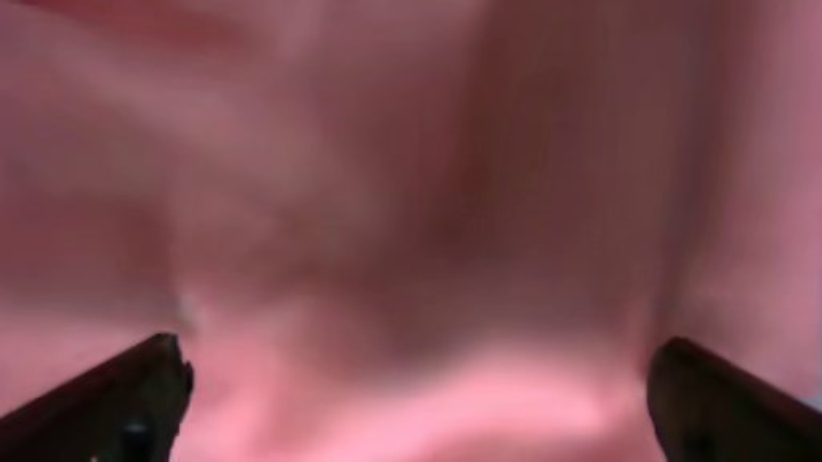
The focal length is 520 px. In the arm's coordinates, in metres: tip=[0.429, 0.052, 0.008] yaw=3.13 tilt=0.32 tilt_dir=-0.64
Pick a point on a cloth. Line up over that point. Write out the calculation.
Cloth: at (407, 135)
Going straight down, the gripper lands at: (426, 344)
Gap right in the image ≈ -0.004 m
Gap up in the image ≈ 0.040 m
Image right, in the arm's axes = (cos(yaw), sin(yaw)) = (cos(3.13), sin(3.13)) = (-1.000, 0.012)
Image up, in the arm's axes = (-sin(yaw), cos(yaw)) = (-0.012, -1.000)
Move = gap right · image right + gap up · image up = -0.004 · (-1.000, 0.012) + 0.040 · (-0.012, -1.000) = (0.004, -0.040) m
New position = tip + move = (0.429, 0.052) + (0.004, -0.040) = (0.433, 0.012) m
Length of the move = √(0.004² + (-0.040)²) = 0.040 m
Lined up before moving (within 0.02 m)? 0.040 ≥ 0.02, so no
